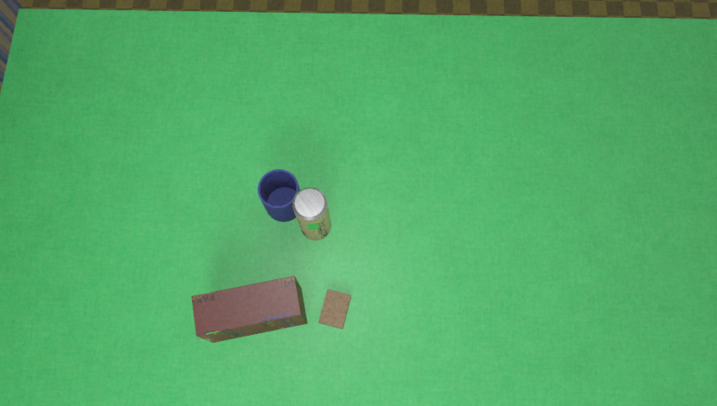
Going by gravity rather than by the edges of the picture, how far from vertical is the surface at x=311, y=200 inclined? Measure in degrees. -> ~90°
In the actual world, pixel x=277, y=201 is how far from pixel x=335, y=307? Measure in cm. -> ~21.2 cm
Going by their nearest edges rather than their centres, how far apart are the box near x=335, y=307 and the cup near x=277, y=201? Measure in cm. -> ~13.8 cm
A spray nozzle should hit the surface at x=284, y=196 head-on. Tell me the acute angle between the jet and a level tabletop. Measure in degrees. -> ~90°
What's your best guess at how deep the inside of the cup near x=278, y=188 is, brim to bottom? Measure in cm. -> ~7.9 cm
